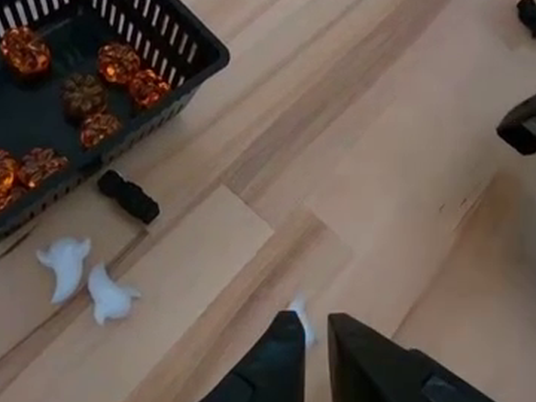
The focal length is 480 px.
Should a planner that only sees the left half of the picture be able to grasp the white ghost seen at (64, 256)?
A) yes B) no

A

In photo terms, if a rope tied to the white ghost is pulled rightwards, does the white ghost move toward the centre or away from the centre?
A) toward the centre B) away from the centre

A

